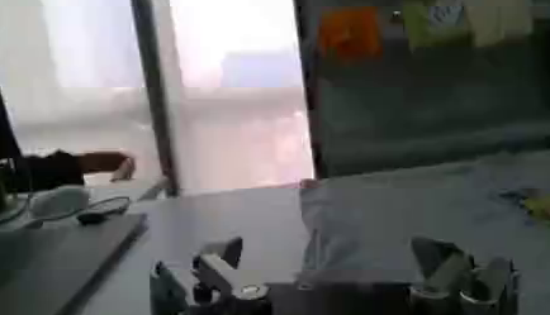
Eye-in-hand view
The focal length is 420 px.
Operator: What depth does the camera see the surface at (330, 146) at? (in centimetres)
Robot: Approx. 138.5cm
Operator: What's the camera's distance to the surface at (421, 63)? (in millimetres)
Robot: Approx. 1580mm
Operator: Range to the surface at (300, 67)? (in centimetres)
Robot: Approx. 179.7cm
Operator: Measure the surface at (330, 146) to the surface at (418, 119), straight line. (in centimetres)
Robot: Approx. 46.0cm
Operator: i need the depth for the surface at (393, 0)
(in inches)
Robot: Approx. 61.7in
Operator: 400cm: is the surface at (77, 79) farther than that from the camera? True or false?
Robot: False
